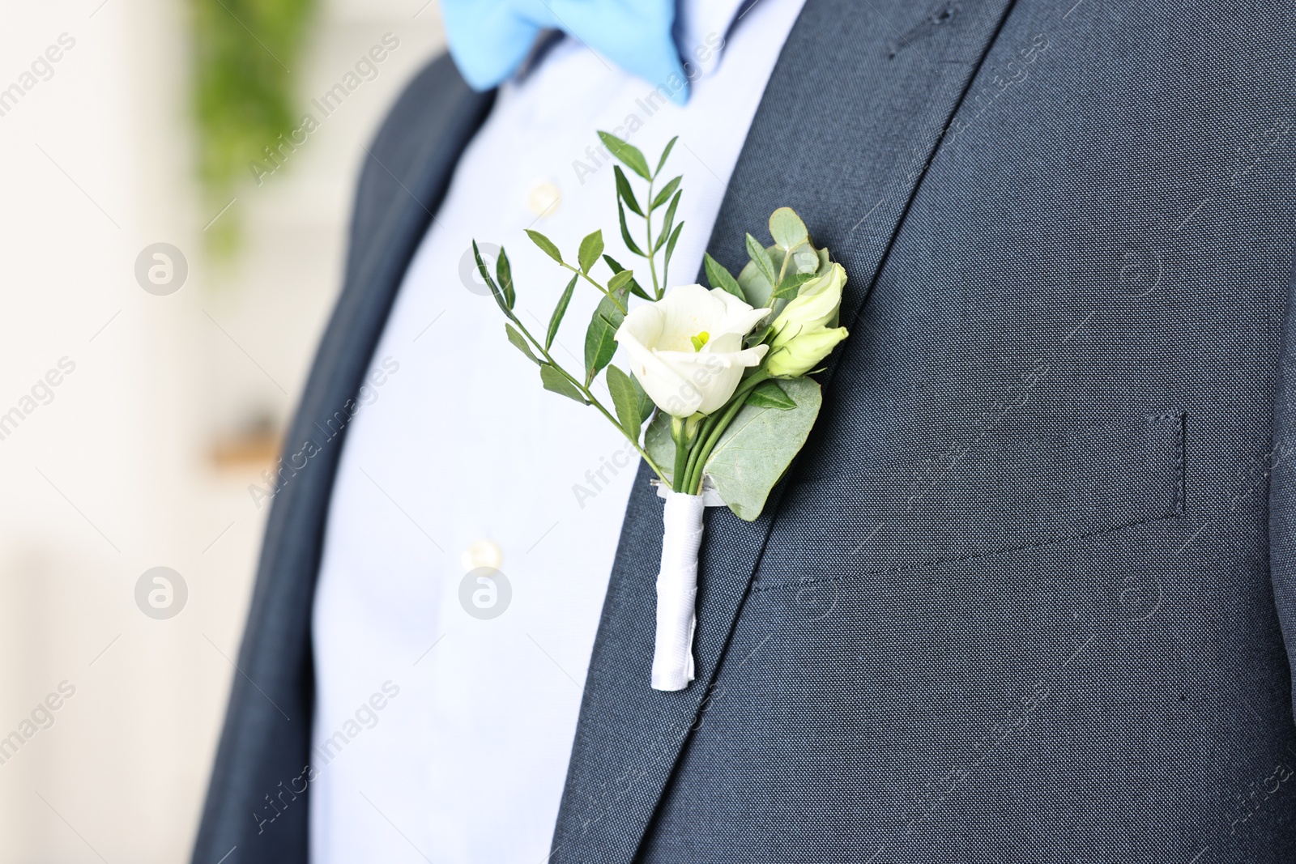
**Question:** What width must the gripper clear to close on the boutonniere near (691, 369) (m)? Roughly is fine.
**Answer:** 0.07

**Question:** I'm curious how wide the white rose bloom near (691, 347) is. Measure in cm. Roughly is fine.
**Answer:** 3

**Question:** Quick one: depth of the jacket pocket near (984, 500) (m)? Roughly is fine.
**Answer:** 0.34

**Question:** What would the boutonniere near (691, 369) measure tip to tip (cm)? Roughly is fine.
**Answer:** 13

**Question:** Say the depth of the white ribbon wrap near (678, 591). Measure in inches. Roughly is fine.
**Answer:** 14

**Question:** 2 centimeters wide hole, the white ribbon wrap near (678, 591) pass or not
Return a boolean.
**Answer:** true

